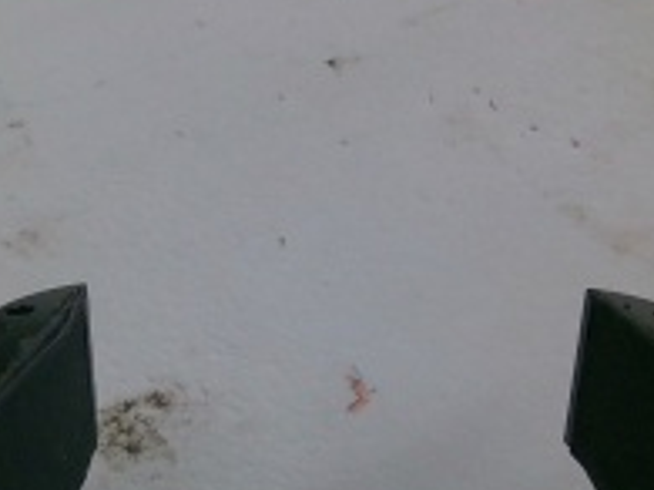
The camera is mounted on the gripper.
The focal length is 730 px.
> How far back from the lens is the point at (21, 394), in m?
0.074 m
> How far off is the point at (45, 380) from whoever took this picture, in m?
0.081 m
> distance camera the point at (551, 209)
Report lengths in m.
0.235 m
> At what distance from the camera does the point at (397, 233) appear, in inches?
8.8 in
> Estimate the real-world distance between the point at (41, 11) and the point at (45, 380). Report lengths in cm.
26.4 cm
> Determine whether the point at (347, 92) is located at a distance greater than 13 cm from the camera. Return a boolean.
True
